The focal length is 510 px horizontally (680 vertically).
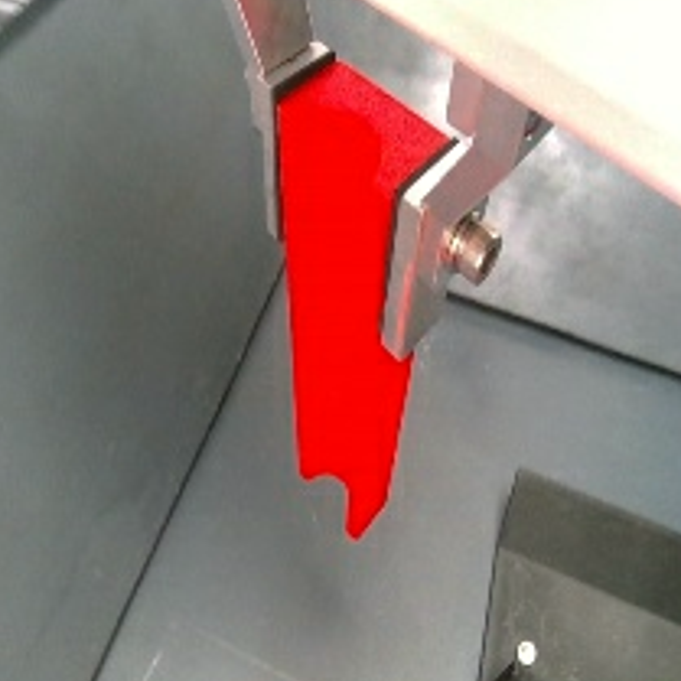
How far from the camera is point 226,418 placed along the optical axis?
0.373 meters

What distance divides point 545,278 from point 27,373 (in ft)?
1.195

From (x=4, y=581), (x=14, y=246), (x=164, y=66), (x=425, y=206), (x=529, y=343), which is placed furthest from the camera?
(x=529, y=343)

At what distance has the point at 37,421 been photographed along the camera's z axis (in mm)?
279

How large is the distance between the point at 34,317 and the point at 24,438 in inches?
2.06

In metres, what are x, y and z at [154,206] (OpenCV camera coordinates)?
(-0.130, -0.070, 0.353)

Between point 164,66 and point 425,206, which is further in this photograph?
point 164,66

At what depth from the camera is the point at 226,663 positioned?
11.58 inches

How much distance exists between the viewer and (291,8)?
145 millimetres

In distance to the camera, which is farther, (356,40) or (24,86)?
(356,40)

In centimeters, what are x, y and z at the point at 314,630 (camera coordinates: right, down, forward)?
(-1.6, 13.3, 30.5)

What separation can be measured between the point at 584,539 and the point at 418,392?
133 millimetres

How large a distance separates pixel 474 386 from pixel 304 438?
196mm

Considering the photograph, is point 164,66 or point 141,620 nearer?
point 141,620

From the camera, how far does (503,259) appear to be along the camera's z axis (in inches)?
16.26

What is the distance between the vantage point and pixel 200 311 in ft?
1.209

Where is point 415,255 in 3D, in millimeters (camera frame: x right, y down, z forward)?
(19, -16, 133)

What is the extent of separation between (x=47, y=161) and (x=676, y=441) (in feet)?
1.469

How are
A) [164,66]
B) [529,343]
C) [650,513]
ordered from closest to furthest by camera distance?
[650,513], [164,66], [529,343]

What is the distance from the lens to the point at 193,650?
0.297 meters

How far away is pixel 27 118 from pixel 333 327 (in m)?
0.237

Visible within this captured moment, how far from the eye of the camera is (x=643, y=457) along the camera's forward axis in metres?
0.368

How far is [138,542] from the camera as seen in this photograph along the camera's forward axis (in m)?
0.310
